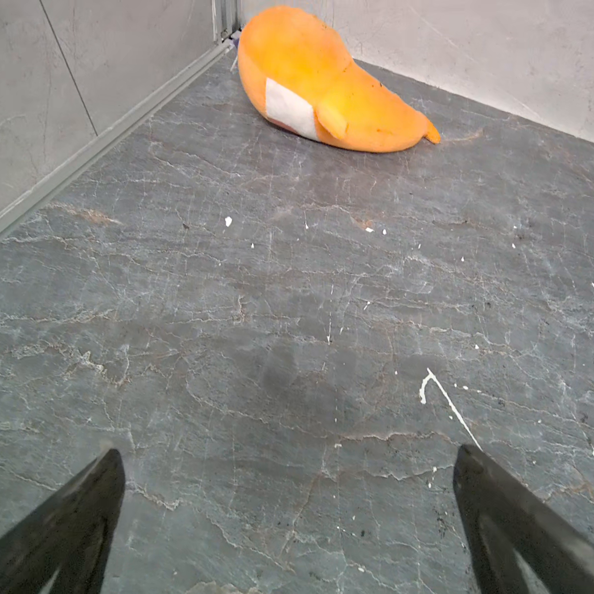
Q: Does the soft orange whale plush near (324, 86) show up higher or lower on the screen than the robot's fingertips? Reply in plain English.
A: The soft orange whale plush near (324, 86) is higher in the camera image.
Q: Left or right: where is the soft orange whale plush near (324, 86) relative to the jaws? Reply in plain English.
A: Hmm, right.
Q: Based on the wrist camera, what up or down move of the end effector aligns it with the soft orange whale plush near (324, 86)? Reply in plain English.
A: Nudge it 4.0 in up.
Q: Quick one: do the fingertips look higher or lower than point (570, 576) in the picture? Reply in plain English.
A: The fingertips are higher in the picture.
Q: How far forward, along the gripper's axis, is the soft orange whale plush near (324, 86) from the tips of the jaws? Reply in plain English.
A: 11.5 in ahead.
